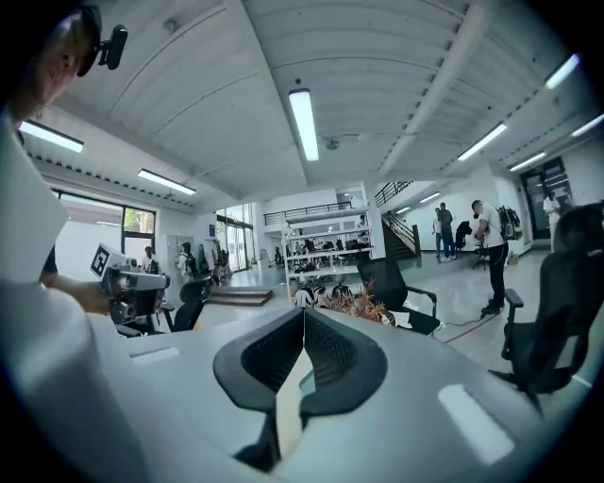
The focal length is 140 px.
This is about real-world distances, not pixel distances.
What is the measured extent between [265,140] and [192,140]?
43.99 inches

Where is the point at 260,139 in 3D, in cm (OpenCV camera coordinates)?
(-66.5, -154.9, 188.7)

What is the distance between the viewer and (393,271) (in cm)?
128.2

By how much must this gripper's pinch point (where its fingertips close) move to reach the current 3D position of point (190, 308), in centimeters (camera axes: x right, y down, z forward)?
(-74.9, 41.3, 64.4)

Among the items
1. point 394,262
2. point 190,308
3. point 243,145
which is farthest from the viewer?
point 243,145

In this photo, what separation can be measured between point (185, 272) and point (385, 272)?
429.1cm

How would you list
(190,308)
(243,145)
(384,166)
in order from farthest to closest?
(384,166) > (243,145) > (190,308)

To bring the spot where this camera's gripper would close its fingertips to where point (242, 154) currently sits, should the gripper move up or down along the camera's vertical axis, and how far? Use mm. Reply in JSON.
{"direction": "up", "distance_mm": 1540}

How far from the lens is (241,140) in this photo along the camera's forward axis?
71.59 inches

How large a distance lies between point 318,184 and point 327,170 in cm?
44.0

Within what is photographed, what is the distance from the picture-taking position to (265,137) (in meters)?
1.863

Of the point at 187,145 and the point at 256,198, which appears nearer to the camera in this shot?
the point at 187,145

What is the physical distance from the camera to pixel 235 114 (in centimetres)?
134.6

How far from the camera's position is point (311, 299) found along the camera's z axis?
2504 mm

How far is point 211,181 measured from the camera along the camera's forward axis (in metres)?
2.668

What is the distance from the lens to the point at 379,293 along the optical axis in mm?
1168

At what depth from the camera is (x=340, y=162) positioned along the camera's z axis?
2.815 meters

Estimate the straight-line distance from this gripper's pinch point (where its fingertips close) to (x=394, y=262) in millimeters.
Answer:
1557

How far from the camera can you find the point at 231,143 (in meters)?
1.851

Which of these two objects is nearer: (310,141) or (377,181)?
(310,141)

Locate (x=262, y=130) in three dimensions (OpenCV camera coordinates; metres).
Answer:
(-0.581, -1.570, 1.724)

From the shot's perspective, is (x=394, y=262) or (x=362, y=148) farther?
(x=362, y=148)

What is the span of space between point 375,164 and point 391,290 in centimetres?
294.3

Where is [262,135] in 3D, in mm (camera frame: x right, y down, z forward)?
(-603, -1560, 1817)

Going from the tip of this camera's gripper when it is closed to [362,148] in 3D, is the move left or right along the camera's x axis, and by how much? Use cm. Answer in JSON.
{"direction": "right", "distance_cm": 114.4}

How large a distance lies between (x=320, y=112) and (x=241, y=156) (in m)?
1.510

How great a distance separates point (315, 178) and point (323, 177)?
0.634 ft
